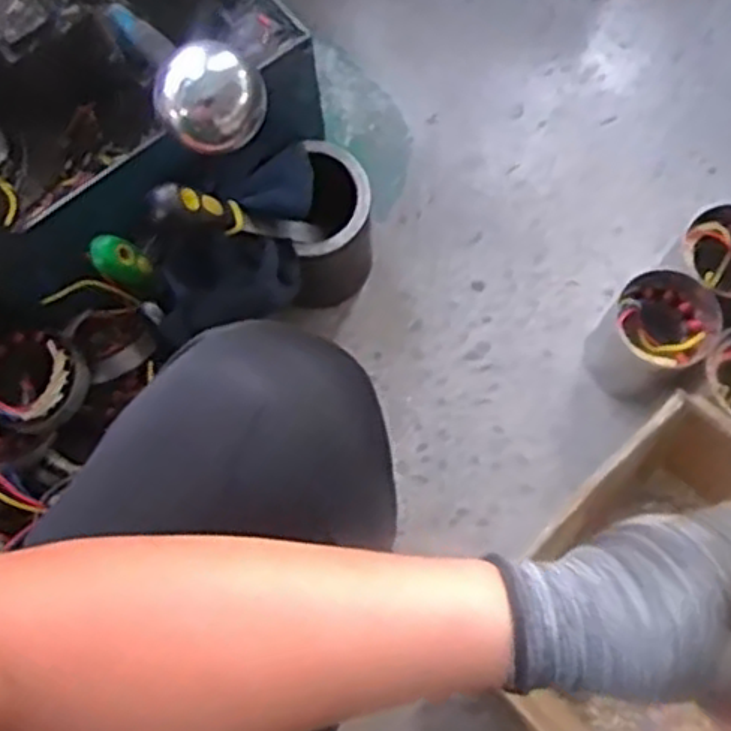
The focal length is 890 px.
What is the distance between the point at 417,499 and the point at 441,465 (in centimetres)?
4.2

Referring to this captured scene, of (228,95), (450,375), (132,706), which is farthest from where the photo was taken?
(450,375)

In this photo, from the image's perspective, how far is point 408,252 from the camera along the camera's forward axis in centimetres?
92.7

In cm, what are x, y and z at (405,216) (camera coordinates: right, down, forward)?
(4.2, -15.7, 93.4)

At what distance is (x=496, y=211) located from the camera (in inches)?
37.12

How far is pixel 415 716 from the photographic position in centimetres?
81.1

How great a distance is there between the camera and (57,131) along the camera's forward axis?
69.5 cm

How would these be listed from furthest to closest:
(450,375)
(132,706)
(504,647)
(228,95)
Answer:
(450,375) → (504,647) → (132,706) → (228,95)

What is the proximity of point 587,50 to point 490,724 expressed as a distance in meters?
0.72

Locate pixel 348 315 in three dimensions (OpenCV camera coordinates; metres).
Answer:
(-0.018, -0.052, 0.916)

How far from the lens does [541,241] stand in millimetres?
935

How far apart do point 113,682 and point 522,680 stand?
0.570 feet

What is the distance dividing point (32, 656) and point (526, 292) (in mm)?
684

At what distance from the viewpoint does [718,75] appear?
3.261 feet

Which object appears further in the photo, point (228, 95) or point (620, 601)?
point (620, 601)

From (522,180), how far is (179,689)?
2.362 feet

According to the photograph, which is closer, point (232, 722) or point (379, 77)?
point (232, 722)

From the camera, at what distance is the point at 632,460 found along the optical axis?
87.2 cm

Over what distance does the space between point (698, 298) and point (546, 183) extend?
22.2 centimetres

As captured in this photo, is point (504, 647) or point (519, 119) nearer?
point (504, 647)

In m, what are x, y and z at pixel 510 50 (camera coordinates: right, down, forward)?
(0.163, -0.355, 0.991)

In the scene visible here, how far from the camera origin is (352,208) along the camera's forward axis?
0.80 meters

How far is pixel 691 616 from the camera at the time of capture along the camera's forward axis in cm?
40.2
